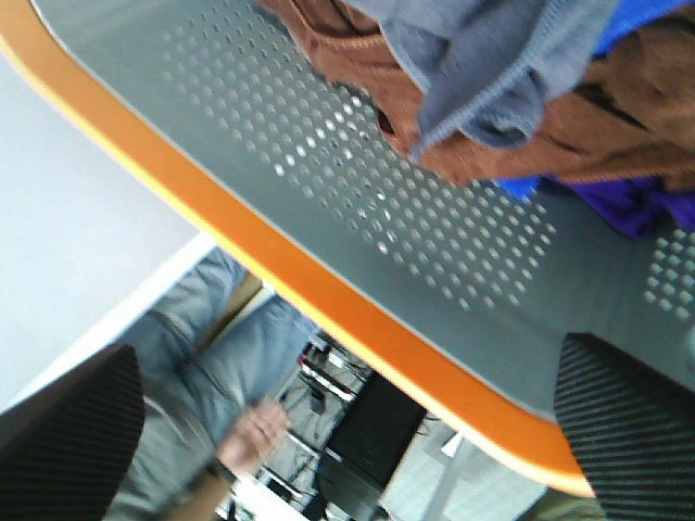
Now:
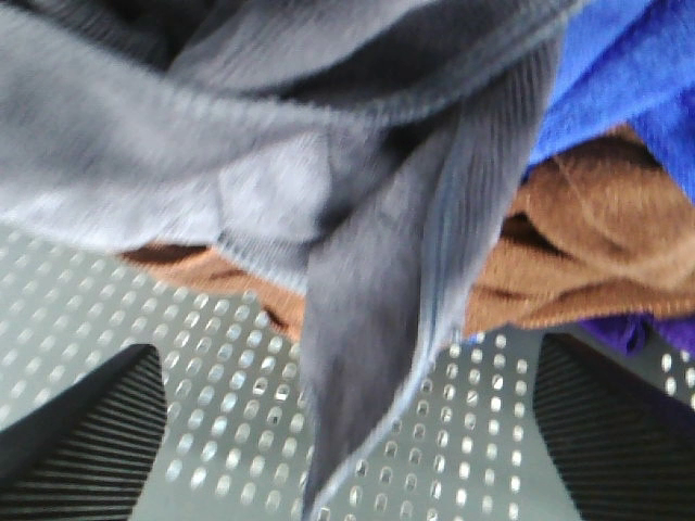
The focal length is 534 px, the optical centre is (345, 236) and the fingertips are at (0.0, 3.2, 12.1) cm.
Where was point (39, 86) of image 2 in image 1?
out of view
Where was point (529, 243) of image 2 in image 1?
[597, 103]
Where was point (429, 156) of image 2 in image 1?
out of view
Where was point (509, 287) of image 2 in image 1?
[569, 140]
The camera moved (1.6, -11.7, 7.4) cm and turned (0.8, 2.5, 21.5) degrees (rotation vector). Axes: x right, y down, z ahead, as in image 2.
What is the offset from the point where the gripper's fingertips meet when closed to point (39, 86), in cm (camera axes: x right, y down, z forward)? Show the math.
Match in image 1: out of view, so can't triangulate
Depth by eye ≈ 14.2 cm
Right of the camera = (x - centre x) × depth / focal length = (39 - 345) × 14.2 / 534 = -8.1 cm
Down from the camera = (y - centre y) × depth / focal length = (86 - 236) × 14.2 / 534 = -4.0 cm
Offset = (right, down, depth) - fingertips = (-8.1, -4.0, 14.2) - (0.0, 3.2, 12.1) = (-8.1, -7.2, 2.1) cm
Between the fingers? no
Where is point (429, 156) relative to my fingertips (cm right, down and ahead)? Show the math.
Match in image 1: out of view, so can't triangulate
Depth by eye ≈ 14.5 cm
Right of the camera = (x - centre x) × depth / focal length = (429 - 345) × 14.5 / 534 = 2.3 cm
Down from the camera = (y - centre y) × depth / focal length = (156 - 236) × 14.5 / 534 = -2.2 cm
Offset = (right, down, depth) - fingertips = (2.3, -2.2, 14.5) - (0.0, 3.2, 12.1) = (2.3, -5.4, 2.4) cm
Between the fingers? no
